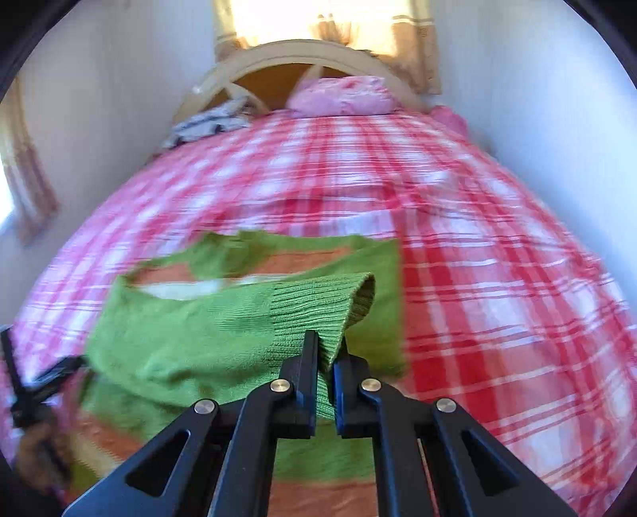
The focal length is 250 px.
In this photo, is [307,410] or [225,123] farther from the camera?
[225,123]

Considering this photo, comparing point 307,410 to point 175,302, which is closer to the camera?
point 307,410

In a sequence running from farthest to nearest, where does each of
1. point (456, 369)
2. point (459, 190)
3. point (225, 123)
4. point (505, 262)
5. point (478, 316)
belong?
1. point (225, 123)
2. point (459, 190)
3. point (505, 262)
4. point (478, 316)
5. point (456, 369)

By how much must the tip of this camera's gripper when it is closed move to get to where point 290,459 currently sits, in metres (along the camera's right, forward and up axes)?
(-0.023, 0.006, -0.093)

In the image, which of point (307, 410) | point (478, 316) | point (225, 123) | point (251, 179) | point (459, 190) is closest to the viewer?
point (307, 410)

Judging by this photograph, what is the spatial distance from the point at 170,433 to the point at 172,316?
0.224 meters

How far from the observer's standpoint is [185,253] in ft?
1.099

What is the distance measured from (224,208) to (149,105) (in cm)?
189.5

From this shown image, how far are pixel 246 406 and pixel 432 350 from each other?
18.1 cm

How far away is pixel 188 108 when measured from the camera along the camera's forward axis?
1300 millimetres

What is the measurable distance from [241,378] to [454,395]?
0.166 meters

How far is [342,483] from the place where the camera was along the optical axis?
0.120m

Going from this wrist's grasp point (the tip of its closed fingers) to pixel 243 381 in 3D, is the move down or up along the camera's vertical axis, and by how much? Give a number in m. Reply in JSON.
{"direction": "down", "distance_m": 0.043}

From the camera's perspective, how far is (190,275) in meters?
0.296

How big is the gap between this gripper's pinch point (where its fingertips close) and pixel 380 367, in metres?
0.067

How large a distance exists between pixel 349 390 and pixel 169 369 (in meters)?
0.182

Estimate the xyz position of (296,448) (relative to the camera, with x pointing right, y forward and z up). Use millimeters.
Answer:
(-18, 142, -123)

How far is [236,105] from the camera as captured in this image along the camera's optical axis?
46.69 inches

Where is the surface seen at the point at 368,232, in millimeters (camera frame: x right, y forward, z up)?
(62, 318, 56)

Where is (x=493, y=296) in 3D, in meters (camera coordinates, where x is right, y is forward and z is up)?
(0.188, 0.223, -0.024)

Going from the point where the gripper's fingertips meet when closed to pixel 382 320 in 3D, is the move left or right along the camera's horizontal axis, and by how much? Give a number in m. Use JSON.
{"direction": "right", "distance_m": 0.050}

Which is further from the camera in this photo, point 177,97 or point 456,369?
point 177,97

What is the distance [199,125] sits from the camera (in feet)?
3.803

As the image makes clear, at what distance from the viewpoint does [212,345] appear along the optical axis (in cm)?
18.9

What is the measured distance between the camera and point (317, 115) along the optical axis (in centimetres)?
102.1

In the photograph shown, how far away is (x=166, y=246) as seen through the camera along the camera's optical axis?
1.216ft

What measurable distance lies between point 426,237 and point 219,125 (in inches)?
54.42
